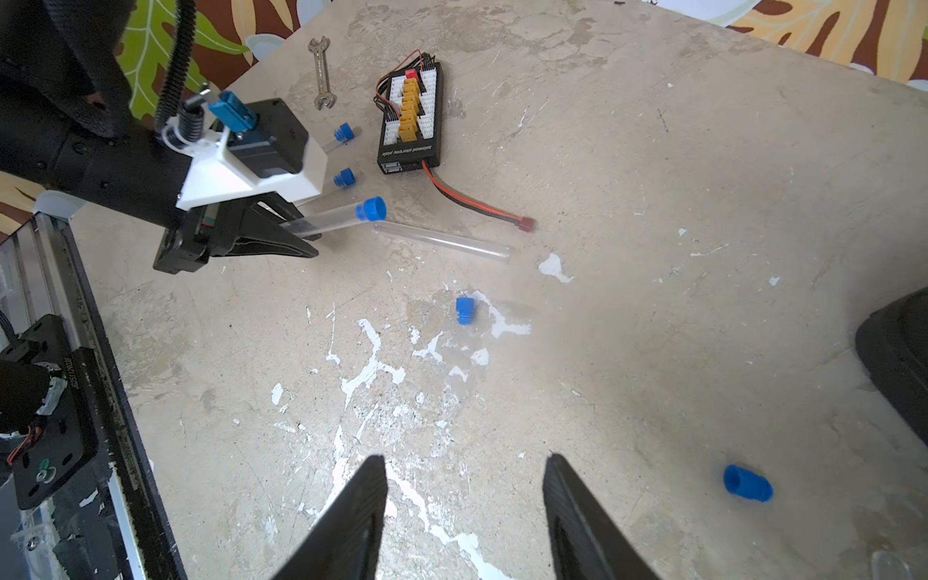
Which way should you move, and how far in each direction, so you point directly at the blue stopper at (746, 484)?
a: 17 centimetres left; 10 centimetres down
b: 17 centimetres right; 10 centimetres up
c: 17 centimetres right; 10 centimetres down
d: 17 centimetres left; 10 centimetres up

c

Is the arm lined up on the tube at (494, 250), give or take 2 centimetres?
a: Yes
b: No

b

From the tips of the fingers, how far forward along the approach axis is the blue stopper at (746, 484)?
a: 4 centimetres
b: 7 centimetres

b

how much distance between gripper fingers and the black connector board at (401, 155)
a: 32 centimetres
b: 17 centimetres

a

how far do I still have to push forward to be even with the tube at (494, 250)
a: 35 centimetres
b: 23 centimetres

b

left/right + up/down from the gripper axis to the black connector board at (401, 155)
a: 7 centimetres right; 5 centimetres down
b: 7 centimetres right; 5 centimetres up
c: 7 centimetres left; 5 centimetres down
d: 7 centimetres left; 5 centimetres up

d

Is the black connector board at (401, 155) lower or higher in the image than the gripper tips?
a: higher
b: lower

a

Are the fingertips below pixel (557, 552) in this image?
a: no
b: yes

a

